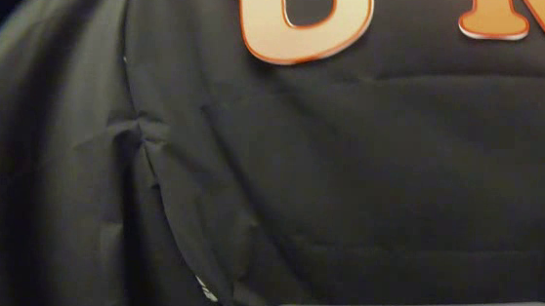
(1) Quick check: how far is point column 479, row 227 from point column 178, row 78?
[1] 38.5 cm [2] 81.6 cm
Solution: 2
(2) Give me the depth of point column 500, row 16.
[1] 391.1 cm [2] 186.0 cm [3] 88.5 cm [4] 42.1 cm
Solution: 4
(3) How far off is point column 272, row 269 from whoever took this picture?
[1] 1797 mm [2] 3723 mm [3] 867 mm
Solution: 3
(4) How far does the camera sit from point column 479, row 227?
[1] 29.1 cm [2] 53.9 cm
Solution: 2
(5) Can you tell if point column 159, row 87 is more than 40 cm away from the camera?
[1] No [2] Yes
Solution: 2
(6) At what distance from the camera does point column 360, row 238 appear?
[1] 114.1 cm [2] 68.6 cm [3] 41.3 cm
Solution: 2
